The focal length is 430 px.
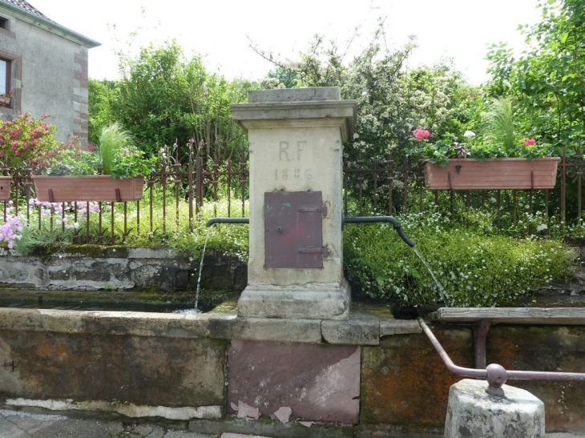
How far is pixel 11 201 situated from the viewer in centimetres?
548

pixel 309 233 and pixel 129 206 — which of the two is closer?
pixel 309 233

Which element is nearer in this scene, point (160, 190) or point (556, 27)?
point (556, 27)

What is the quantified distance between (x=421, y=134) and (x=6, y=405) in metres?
3.85

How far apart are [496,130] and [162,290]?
3404 millimetres

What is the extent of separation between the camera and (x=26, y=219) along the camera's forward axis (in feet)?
14.8

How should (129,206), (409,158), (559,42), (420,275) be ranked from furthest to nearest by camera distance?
(129,206) > (559,42) > (409,158) > (420,275)

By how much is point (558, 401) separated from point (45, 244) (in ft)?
14.4

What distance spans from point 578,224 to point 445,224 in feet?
3.68

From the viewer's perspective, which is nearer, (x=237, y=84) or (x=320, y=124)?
(x=320, y=124)

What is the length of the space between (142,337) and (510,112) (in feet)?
11.9

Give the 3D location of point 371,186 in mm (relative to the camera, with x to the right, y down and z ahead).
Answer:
(829, -337, 4543)

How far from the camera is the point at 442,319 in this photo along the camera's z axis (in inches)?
90.8

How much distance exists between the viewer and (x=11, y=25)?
11734 mm

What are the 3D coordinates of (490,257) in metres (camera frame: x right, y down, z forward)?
(1.52, 0.29, 3.31)

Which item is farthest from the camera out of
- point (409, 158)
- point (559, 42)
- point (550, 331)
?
point (559, 42)

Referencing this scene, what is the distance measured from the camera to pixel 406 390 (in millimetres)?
2525

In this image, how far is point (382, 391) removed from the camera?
2.55m

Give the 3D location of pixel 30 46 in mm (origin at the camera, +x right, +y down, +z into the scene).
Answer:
(-7435, -4881, 12250)

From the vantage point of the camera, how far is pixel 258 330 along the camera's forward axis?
2.60 metres

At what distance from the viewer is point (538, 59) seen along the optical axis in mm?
5152

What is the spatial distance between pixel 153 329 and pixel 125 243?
1.76 m

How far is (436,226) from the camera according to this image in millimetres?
3746
